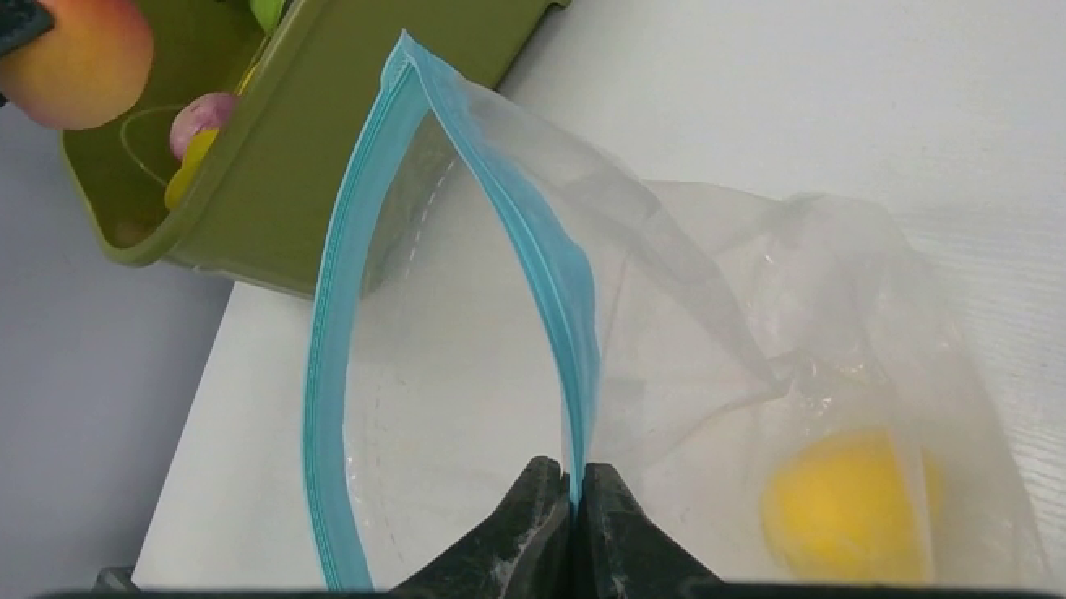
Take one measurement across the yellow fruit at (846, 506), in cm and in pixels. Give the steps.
Physical span ≈ 7.6 cm
Edge pixels: (760, 506), (940, 506)
Span in pixels = 940 - 760 = 180 px
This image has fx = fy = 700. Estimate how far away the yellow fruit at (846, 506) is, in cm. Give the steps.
Distance from the camera = focal length * physical span / span in pixels = 700 * 7.6 / 180 = 29.6 cm
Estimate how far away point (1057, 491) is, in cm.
28.4
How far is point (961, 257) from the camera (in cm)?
32.2
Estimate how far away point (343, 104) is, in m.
0.425
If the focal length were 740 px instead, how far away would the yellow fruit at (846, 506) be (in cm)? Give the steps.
Distance from the camera = focal length * physical span / span in pixels = 740 * 7.6 / 180 = 31.2 cm
